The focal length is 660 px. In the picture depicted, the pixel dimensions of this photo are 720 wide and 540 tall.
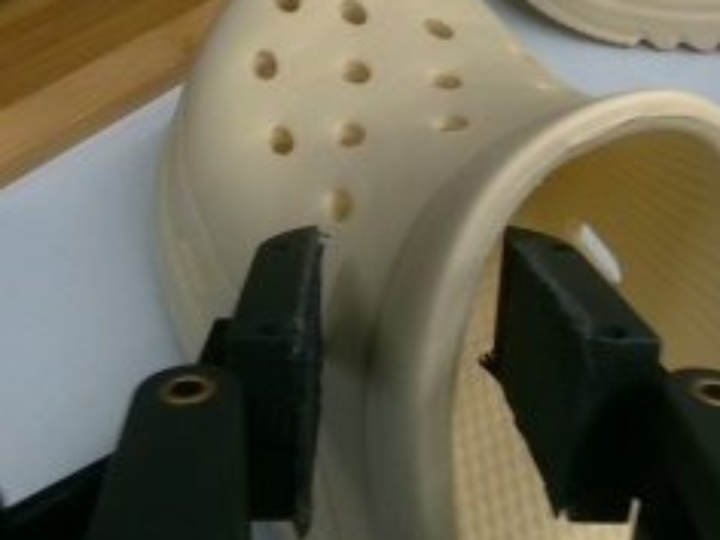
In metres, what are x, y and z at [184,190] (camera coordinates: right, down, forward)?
(-0.040, -0.018, 0.152)

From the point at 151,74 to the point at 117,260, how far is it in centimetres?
7.0

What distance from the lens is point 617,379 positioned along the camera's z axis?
0.074m

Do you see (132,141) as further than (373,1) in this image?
Yes

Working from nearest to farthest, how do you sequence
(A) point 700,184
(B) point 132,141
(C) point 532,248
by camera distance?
(C) point 532,248 → (A) point 700,184 → (B) point 132,141

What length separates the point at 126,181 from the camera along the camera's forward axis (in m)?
0.211

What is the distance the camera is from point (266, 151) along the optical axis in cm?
13.8

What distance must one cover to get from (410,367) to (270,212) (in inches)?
2.25

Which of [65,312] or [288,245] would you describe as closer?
[288,245]

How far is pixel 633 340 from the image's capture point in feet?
0.241

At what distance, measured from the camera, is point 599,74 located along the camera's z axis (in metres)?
0.248

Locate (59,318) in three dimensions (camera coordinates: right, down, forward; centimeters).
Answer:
(-8.5, 1.4, 18.7)

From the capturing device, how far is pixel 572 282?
8.6 centimetres

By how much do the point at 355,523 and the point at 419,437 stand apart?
0.83 inches

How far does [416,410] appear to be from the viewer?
8.1 cm

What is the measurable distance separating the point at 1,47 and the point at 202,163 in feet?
0.452

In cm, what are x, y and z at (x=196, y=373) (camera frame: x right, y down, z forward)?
(-1.8, 1.1, 7.2)

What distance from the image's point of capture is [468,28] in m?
0.160

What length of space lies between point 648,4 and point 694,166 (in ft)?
0.531

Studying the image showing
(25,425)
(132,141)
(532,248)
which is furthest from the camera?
(132,141)

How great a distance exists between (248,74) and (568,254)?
9.2 centimetres

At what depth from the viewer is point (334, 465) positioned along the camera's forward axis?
9.8 centimetres

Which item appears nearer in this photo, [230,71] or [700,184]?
[700,184]
